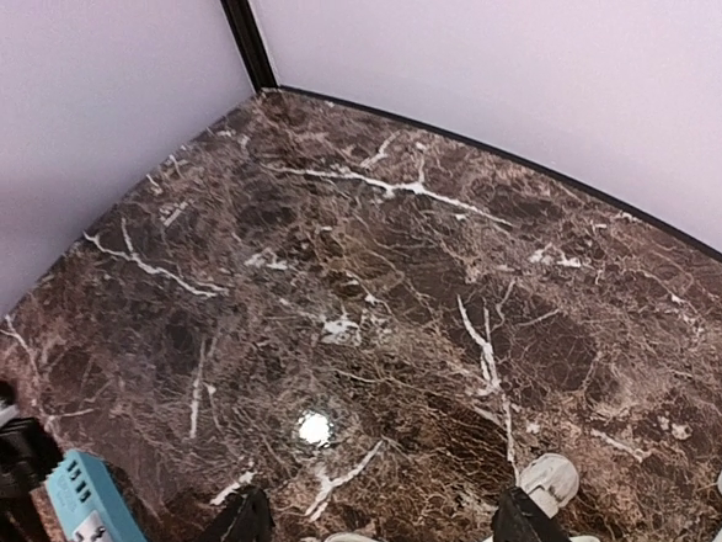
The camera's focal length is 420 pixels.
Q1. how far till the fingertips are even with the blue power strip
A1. roughly 3 in

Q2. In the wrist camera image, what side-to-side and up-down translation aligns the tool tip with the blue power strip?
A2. left by 8 in, down by 6 in

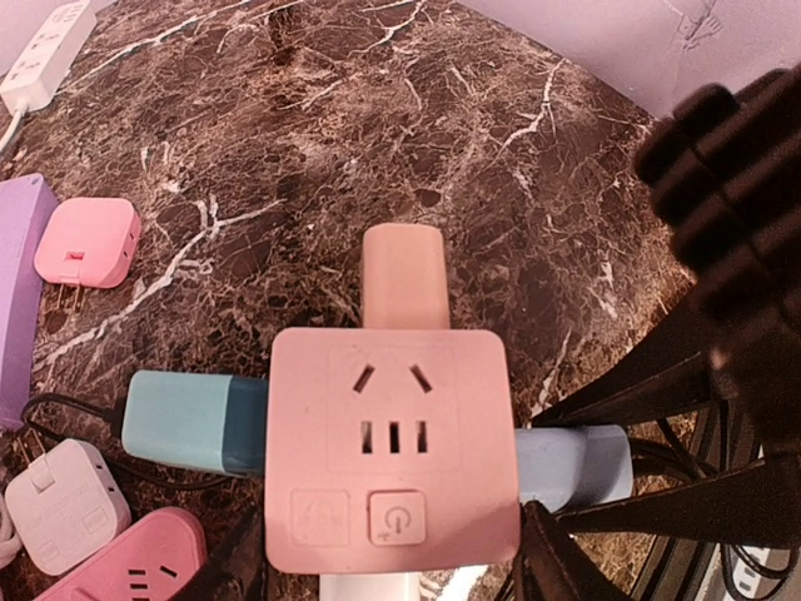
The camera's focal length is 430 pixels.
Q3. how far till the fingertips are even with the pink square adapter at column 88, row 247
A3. roughly 5 in

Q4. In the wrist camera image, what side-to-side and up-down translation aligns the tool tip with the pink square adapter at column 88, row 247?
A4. left by 7 in, up by 1 in

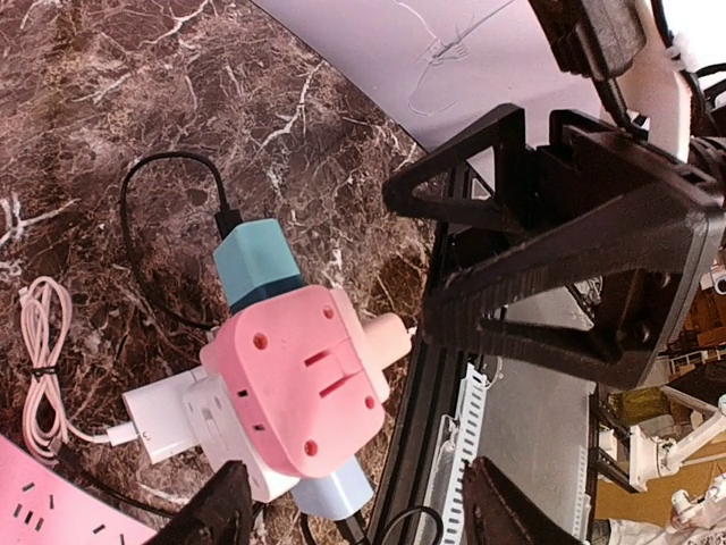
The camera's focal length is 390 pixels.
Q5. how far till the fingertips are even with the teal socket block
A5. roughly 4 in

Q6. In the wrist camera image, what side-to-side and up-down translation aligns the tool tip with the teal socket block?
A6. left by 2 in, up by 1 in

